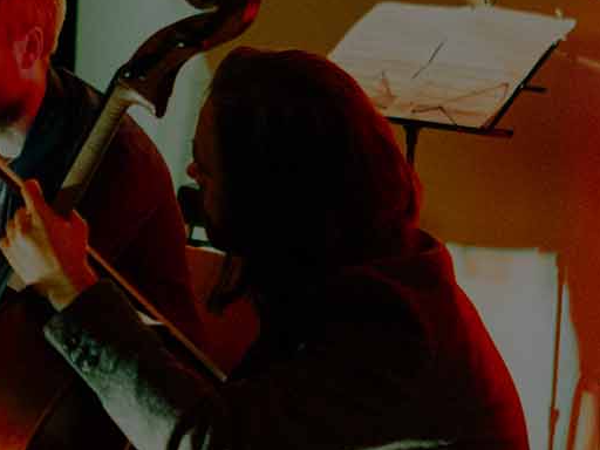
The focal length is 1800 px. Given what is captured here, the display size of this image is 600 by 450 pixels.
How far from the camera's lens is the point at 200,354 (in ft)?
7.39

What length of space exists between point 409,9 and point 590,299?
0.68 meters

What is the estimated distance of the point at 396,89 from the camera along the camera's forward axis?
3.43 metres

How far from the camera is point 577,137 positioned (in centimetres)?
368

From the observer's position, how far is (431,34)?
11.4 ft

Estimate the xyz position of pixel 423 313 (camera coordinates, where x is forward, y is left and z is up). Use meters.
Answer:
(1.98, -0.13, -0.10)

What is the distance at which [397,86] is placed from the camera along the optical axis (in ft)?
11.3

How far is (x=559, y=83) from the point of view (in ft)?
12.2

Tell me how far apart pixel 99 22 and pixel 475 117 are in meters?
2.47

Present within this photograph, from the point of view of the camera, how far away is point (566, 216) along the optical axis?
372cm

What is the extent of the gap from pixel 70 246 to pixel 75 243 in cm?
1

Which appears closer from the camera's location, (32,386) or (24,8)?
(32,386)

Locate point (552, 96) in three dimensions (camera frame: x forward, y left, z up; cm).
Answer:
(373, -51, 26)

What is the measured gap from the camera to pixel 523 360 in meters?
3.89

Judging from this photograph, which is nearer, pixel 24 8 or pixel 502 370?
pixel 502 370

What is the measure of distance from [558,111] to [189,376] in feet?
6.25

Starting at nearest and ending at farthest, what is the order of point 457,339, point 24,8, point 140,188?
point 457,339, point 140,188, point 24,8

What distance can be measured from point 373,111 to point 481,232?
1.94 m

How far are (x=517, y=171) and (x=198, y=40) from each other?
5.38 feet

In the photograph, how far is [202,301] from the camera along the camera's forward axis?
348cm

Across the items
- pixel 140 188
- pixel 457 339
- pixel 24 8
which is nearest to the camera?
pixel 457 339

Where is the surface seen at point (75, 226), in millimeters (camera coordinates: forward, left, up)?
(2144, 268, -2)

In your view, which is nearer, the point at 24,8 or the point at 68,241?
the point at 68,241
